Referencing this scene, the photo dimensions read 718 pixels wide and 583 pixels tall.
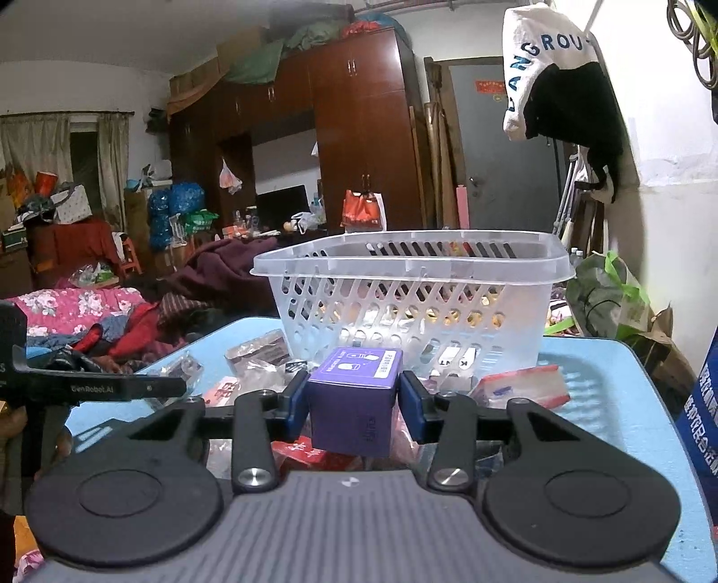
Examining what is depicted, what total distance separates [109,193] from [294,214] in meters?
2.232

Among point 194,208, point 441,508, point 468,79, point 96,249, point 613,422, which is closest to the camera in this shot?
point 441,508

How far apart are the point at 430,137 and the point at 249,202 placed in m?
1.998

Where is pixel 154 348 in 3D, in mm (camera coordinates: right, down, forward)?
(-665, 157, 959)

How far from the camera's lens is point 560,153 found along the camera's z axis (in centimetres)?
210.2

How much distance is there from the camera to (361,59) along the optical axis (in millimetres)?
2122

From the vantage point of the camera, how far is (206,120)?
2.863 m

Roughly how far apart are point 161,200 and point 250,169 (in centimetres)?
103.8

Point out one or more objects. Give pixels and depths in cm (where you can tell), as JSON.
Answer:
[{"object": "purple box", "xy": [355, 404], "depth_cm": 12.1}, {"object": "clear plastic basket", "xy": [404, 287]}, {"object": "red-edged pouch", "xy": [521, 386], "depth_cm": 17.0}]

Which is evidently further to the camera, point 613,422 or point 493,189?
point 493,189

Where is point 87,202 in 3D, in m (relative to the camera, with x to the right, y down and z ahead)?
(-2.556, -0.934, 2.327)

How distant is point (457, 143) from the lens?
2431mm

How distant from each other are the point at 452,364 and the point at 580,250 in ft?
4.983

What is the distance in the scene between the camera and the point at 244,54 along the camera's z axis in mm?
2458

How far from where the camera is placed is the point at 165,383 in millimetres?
236

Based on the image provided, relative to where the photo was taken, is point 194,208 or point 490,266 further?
point 194,208

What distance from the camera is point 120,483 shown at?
44 mm

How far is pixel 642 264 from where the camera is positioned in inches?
32.97
